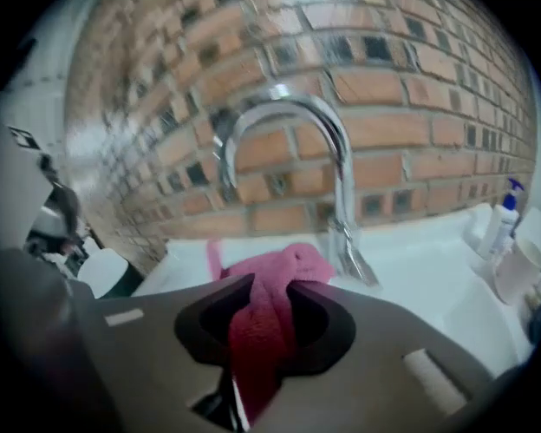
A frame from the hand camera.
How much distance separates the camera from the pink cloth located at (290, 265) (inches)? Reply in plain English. From where the picture was taken, the pink cloth located at (290, 265) is about 3.6 inches away.
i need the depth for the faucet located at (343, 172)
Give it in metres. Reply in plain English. The estimated depth of the faucet located at (343, 172) from the camera is 0.123 metres.
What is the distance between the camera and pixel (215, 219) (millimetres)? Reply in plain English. Along the camera's viewing axis, pixel (215, 219) is 295 millimetres out.
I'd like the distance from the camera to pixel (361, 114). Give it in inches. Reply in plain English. Seen from the camera, pixel (361, 114) lies at a depth of 5.3 inches.
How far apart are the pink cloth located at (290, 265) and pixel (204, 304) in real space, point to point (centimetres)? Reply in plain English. Straight-line distance, the pink cloth located at (290, 265) to pixel (204, 304): 6.0 centimetres.
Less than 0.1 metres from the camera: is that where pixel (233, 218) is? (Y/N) N
